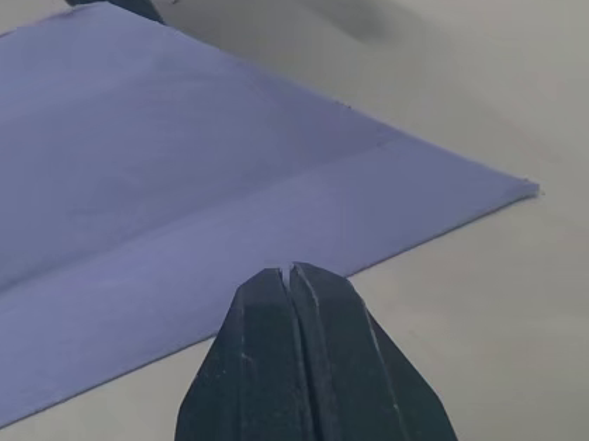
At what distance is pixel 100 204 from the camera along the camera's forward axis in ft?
0.392

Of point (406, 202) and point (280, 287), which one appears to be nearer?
point (280, 287)

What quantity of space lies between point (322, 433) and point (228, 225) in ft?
0.201

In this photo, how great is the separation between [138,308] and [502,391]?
66 millimetres

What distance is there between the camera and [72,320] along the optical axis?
0.103 m

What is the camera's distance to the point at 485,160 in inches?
4.88

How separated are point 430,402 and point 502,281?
47mm

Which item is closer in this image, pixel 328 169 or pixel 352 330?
pixel 352 330

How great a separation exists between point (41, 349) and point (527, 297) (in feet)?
0.298

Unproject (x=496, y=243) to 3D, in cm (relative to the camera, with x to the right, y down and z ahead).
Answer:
(3.9, 0.5, 11.1)

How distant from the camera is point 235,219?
116mm

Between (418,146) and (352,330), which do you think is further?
(418,146)

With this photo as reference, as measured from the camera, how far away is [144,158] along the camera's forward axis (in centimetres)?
12.5

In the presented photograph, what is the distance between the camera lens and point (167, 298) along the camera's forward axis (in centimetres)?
10.5

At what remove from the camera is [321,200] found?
0.384ft

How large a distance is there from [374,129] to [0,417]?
0.322 feet

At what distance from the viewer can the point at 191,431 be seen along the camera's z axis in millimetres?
61

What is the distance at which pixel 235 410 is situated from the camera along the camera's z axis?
0.200 feet

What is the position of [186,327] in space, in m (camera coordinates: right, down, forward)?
(-0.020, 0.020, 0.101)

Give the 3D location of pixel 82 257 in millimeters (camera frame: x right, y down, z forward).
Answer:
(-45, 8, 113)

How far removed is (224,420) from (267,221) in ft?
0.193
